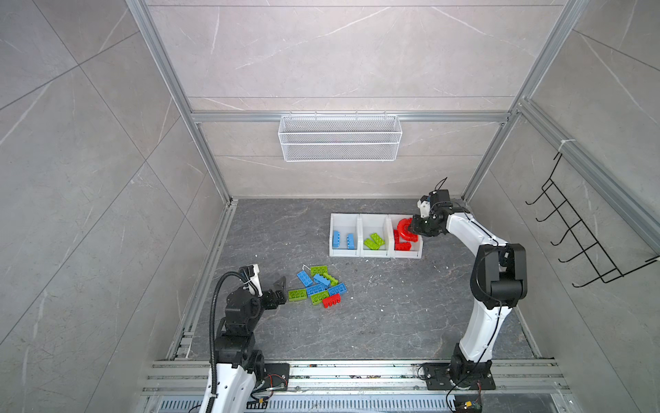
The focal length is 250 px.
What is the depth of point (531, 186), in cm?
87.8
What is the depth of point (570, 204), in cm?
71.4
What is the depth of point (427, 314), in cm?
87.7
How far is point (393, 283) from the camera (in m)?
0.95
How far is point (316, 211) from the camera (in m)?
1.18
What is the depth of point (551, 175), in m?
0.78
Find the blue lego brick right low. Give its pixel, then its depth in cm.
(351, 241), 103.1 cm
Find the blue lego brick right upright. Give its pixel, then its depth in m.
(336, 234), 1.051 m
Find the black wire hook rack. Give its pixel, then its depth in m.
(574, 225), 0.688 m
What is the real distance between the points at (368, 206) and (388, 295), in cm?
44.9
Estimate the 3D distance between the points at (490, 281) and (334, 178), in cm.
80.5
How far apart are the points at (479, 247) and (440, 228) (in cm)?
26.5
